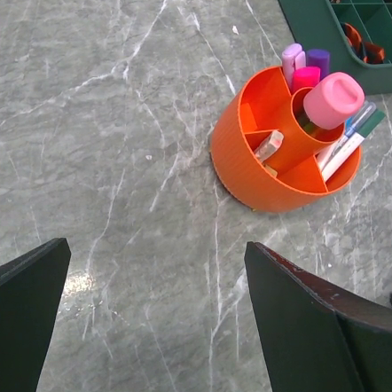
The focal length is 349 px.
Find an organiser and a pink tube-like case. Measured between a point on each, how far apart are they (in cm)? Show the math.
Organiser: pixel (278, 160), depth ≈ 36.1 cm
Pink tube-like case: pixel (334, 98), depth ≈ 30.2 cm
Gap in the image plane ≈ 5.6 cm
Depth gap = 36.1 - 30.2 = 5.9 cm
Total distance = sqrt(gap in the image plane^2 + depth gap^2) = sqrt(5.6^2 + 5.9^2) = 8.1 cm
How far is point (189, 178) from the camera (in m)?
0.416
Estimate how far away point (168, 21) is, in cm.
48.3
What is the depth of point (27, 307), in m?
0.108
